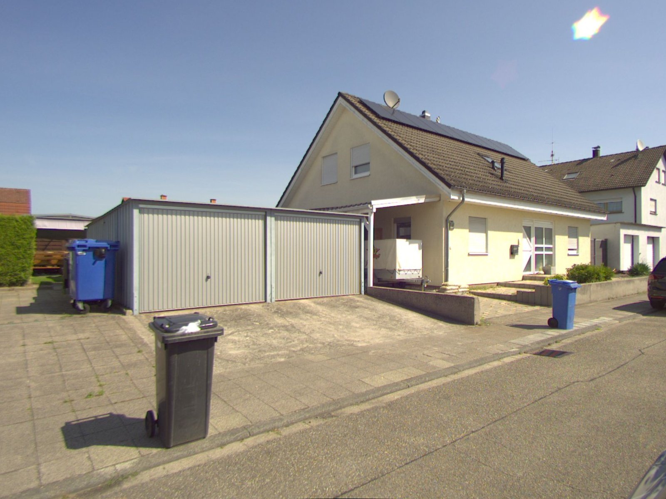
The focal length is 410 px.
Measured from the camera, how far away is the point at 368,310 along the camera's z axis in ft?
29.7

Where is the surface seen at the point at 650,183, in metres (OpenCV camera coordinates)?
(25.19, -5.05, 31.80)

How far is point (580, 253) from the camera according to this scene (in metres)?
19.0

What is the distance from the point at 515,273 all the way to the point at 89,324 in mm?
13995

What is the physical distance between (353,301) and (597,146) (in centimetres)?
3944

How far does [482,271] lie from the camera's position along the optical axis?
14230mm

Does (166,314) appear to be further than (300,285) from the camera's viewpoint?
No

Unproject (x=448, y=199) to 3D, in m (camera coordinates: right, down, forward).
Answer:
(3.72, -1.53, 13.14)

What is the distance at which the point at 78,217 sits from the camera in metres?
16.3

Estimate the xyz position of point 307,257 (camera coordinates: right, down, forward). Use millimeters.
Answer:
(-599, 184, 9940)

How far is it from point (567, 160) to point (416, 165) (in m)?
34.3

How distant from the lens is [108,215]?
953 cm

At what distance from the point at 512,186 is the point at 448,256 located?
435 cm

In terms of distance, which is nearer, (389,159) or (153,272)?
(153,272)

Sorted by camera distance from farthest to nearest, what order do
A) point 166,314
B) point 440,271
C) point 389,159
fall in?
point 389,159
point 440,271
point 166,314

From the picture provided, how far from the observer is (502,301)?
11608 mm

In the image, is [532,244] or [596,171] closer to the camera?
[532,244]

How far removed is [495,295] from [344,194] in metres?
7.35

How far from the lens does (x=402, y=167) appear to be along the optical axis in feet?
47.4

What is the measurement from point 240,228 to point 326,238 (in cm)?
227

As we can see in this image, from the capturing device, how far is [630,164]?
33.8 metres

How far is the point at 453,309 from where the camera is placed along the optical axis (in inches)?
346

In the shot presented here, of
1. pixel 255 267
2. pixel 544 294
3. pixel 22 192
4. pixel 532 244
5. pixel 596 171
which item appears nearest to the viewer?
pixel 255 267
